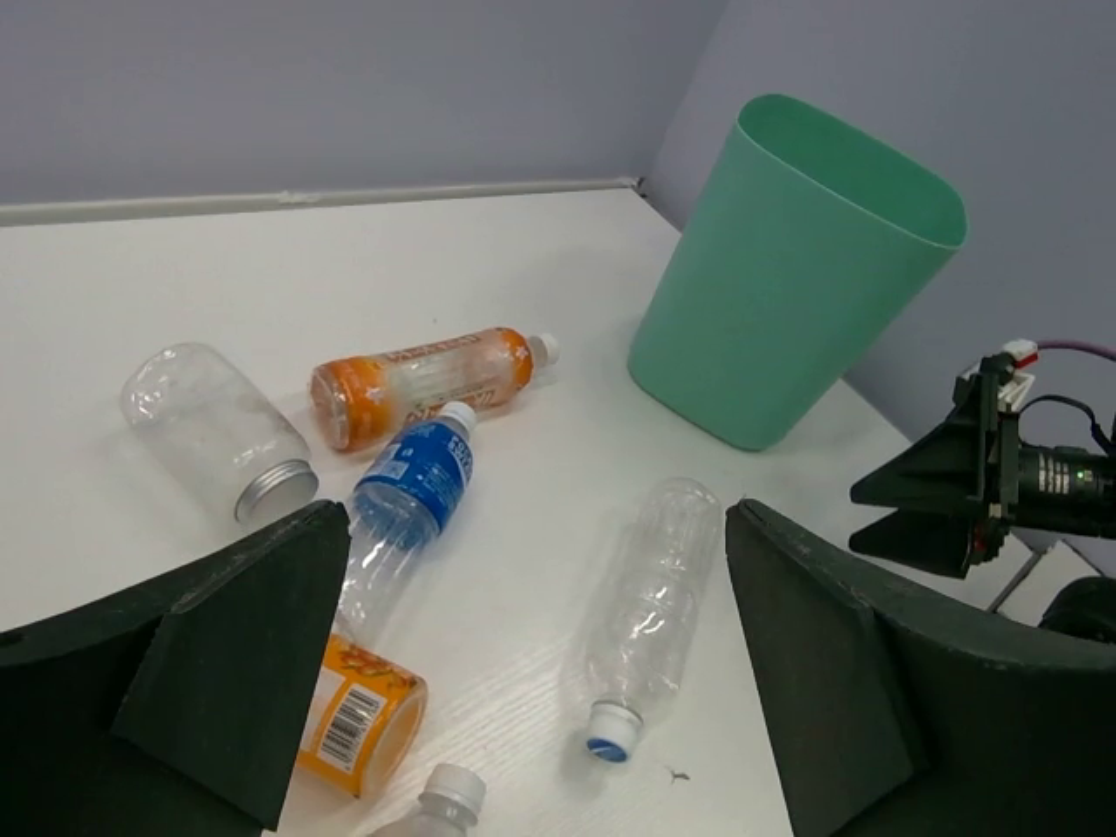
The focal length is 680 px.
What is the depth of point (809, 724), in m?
0.097
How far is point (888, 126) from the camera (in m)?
0.787
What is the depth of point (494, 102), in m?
0.789
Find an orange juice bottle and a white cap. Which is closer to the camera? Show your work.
Orange juice bottle: pixel (370, 396), depth ~ 48.1 cm
White cap: pixel (614, 724), depth ~ 41.0 cm
Compare the depths: 41.0 < 48.1
Closer to the camera: white cap
